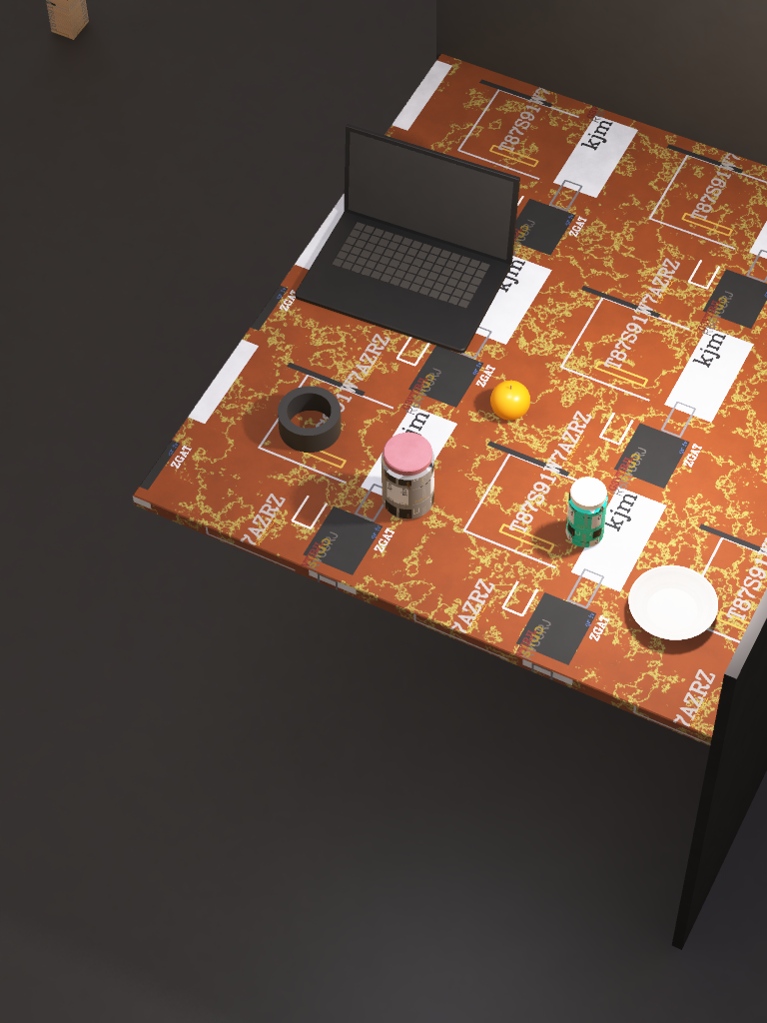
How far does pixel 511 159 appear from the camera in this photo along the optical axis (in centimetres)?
447.9

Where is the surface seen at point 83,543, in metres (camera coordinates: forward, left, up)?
(4.878, 0.612, -0.066)

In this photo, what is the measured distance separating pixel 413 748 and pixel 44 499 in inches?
38.07

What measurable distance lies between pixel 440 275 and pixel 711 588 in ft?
2.66

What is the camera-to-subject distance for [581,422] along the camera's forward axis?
411.7cm

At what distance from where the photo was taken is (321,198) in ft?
17.79

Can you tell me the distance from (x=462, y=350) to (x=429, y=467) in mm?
358

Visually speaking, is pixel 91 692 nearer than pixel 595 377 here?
No

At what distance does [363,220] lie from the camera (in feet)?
14.37

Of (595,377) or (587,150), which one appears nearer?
(595,377)

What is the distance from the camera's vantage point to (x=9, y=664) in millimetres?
4712

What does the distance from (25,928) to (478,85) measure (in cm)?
180.3

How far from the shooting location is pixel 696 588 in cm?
390.0

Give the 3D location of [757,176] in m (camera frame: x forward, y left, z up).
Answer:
(4.445, -0.695, 0.623)

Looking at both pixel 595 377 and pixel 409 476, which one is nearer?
pixel 409 476

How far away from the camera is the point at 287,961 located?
4337mm

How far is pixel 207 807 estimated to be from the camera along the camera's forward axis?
4522 mm

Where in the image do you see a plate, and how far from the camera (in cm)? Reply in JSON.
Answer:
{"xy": [673, 602], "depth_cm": 389.5}
